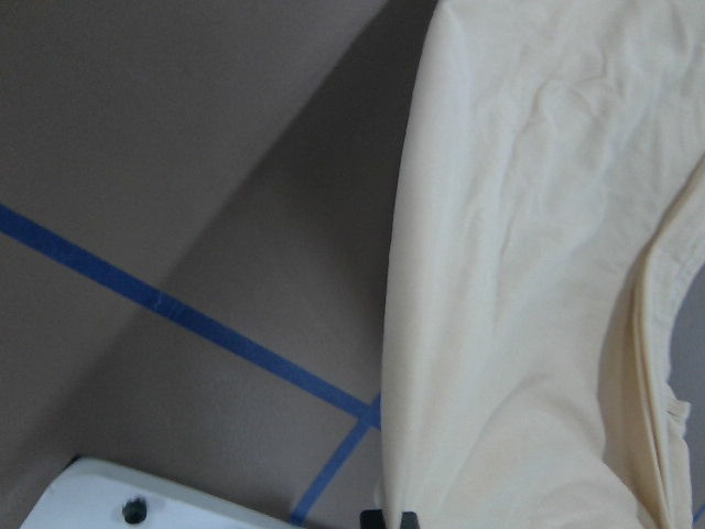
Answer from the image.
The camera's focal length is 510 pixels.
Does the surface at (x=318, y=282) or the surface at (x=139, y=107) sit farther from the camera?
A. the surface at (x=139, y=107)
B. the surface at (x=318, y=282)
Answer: B
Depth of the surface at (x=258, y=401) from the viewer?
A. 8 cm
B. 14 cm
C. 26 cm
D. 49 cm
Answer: C
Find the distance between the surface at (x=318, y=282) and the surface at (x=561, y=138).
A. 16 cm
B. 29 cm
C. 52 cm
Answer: A
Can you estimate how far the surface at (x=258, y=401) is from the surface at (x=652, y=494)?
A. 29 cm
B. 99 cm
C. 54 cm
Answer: A
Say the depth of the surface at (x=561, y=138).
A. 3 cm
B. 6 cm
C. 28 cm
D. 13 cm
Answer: C
